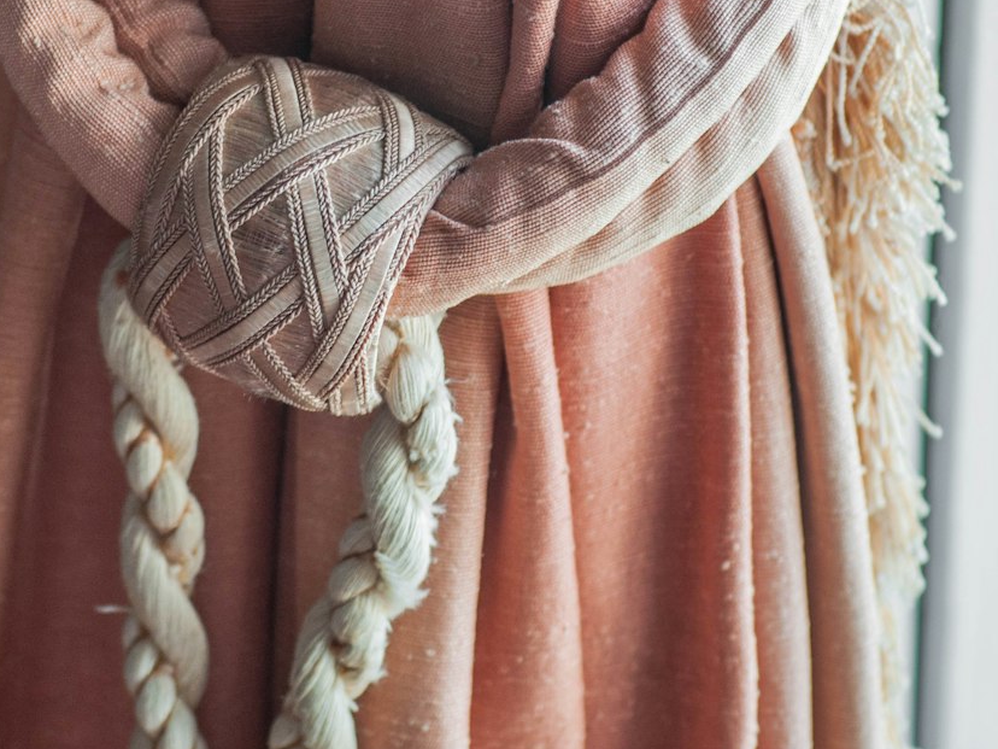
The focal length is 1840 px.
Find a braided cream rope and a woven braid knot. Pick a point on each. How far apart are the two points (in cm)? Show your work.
Braided cream rope: at (312, 694), depth ~ 36.5 cm
Woven braid knot: at (289, 228), depth ~ 33.3 cm
Difference in the image plane ~ 9.1 cm
Depth difference = 36.5 - 33.3 = 3.2 cm
Distance = sqrt(difference in the image plane**2 + depth difference**2) = sqrt(9.1**2 + 3.2**2) = 9.6 cm
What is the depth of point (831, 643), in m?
0.400
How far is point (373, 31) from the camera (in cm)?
36.6
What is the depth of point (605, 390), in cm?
38.7
